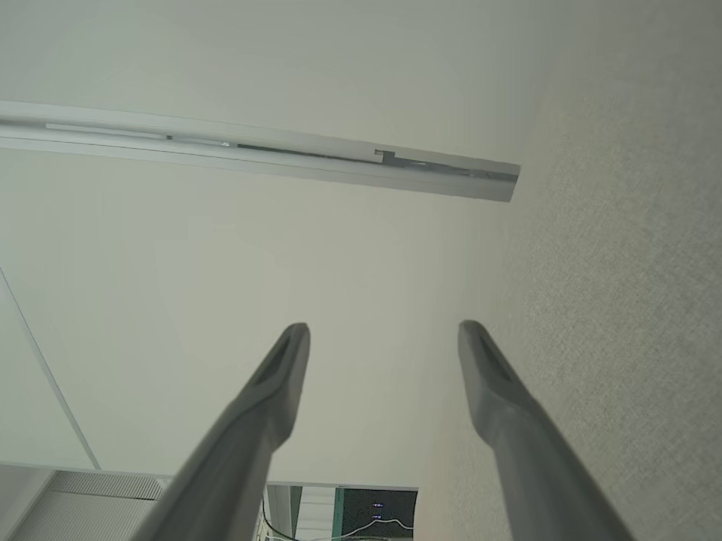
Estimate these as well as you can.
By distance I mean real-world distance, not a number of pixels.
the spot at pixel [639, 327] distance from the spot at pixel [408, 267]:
57.9 cm
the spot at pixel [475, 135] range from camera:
64.2 cm
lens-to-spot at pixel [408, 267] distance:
75.1 cm
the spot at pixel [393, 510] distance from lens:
193.5 cm
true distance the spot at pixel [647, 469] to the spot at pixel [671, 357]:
5.4 cm
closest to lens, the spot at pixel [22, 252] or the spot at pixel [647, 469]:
the spot at pixel [647, 469]
